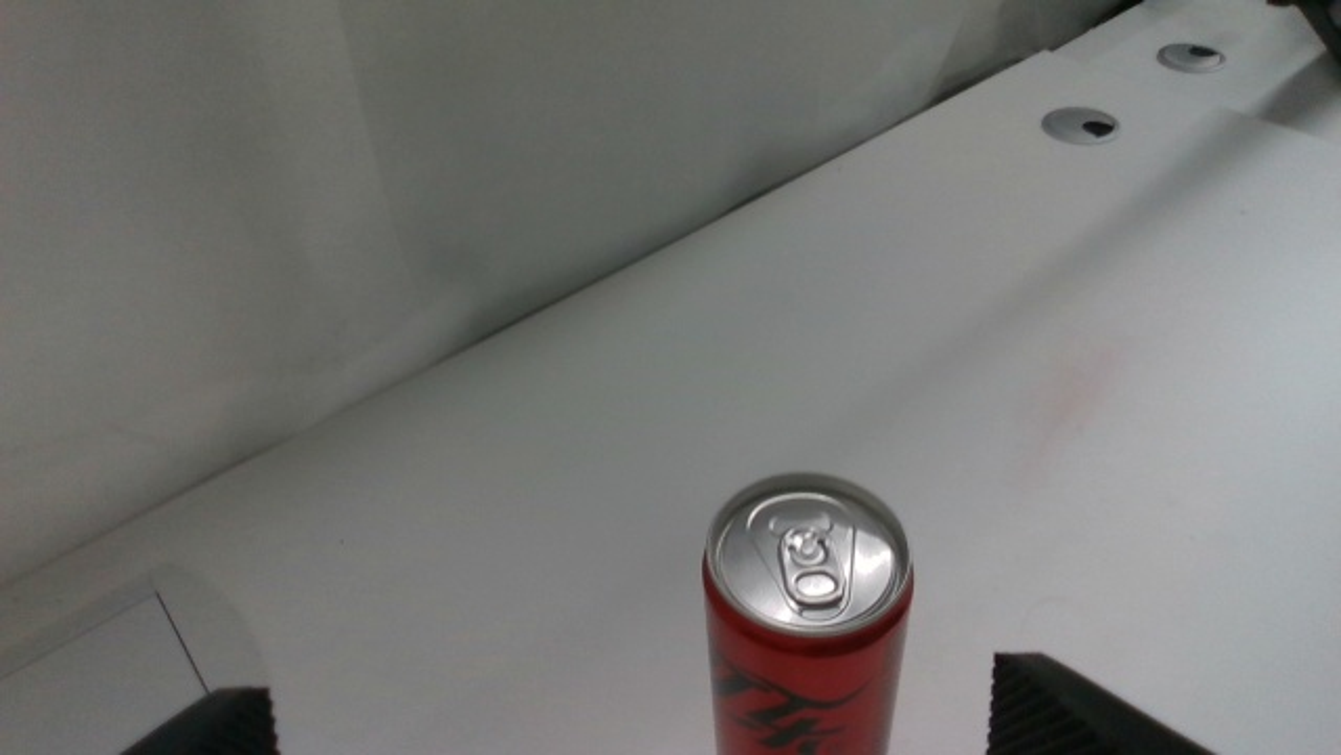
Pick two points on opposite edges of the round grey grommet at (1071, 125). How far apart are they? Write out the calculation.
Physical size ≈ 5.0 cm
Opposite edges: (1042, 125), (1117, 125)
Size in the image = 1117 − 1042 = 75 px
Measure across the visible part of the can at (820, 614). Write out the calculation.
Physical size ≈ 4.8 cm
Opposite edges: (707, 614), (908, 614)
Size in the image = 908 − 707 = 201 px
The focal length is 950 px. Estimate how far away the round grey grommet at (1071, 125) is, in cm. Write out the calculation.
Depth = focal length × physical size / size in the image = 950 × 5.0 / 75 = 63.3 cm
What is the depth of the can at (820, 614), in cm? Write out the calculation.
Depth = focal length × physical size / size in the image = 950 × 4.8 / 201 = 22.7 cm
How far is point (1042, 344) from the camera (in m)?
0.494
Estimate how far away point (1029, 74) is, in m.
0.679
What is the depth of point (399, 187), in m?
0.439
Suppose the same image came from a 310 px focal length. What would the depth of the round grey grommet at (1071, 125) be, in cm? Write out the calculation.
Depth = focal length × physical size / size in the image = 310 × 5.0 / 75 = 20.7 cm
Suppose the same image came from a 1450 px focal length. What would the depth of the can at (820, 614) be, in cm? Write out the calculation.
Depth = focal length × physical size / size in the image = 1450 × 4.8 / 201 = 34.6 cm
